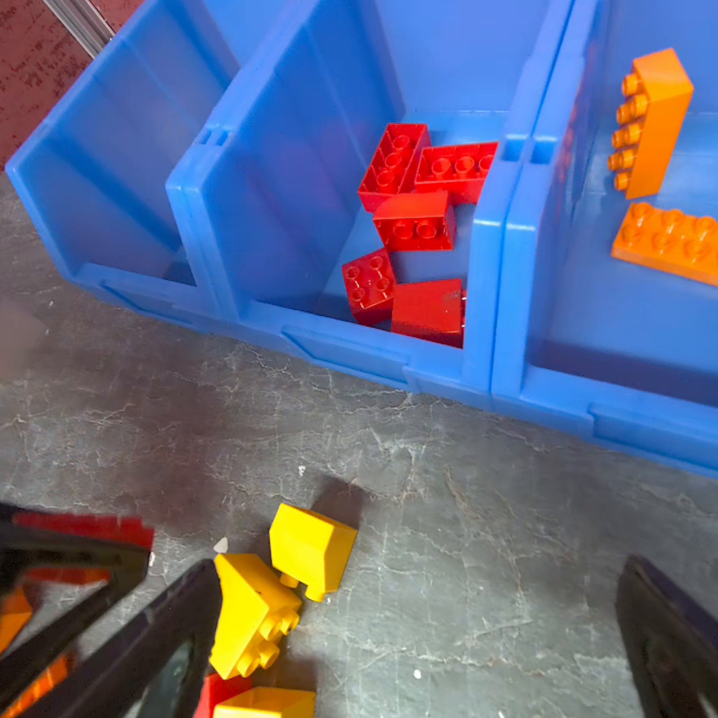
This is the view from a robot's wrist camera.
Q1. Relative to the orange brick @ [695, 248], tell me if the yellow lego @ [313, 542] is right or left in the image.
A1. left

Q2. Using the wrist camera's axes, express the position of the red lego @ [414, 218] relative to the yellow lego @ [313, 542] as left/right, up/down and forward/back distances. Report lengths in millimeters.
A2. 48 mm right, 161 mm up and 61 mm forward

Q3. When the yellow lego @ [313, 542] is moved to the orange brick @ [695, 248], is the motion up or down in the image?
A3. up

